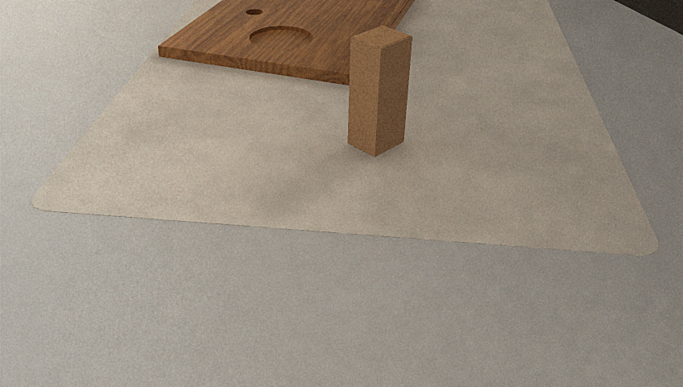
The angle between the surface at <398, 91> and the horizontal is 90 degrees.
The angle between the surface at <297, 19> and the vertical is 90 degrees.
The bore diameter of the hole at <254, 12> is 15 millimeters.
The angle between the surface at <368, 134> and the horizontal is 90 degrees.
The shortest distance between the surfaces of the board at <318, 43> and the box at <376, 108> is 65 millimeters.
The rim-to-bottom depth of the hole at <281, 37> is 3 millimeters.
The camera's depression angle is 34 degrees.
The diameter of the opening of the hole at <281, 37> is 50 millimeters.
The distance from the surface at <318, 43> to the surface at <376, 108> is 160 millimeters.
